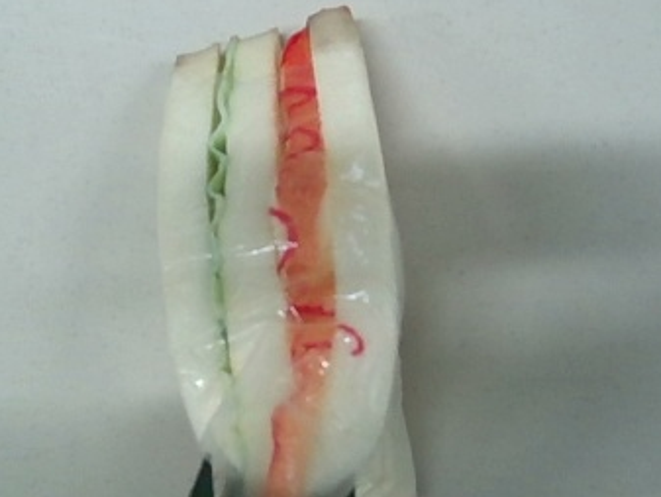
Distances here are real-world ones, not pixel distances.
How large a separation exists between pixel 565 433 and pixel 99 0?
178 mm

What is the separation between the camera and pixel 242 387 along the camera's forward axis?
138 mm

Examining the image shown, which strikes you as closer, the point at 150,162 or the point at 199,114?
the point at 199,114

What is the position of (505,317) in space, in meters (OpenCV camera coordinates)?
(0.050, 0.019, 0.216)

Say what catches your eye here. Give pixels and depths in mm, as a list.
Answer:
- sandwich [279, 256]: 146 mm

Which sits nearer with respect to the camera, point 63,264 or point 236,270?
point 236,270

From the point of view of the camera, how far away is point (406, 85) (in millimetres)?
201

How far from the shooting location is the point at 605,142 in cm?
20.3

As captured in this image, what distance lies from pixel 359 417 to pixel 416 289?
83 mm

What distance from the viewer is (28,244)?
0.21 m

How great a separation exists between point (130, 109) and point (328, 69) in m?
0.07

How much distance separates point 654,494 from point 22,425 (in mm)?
190

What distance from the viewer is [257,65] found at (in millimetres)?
168

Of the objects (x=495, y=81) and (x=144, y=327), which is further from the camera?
(x=144, y=327)

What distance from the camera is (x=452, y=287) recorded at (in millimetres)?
214

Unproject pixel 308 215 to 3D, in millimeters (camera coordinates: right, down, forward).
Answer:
(-4, -7, 148)

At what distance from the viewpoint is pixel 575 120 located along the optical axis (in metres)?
0.20

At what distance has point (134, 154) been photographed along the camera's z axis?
0.21 meters
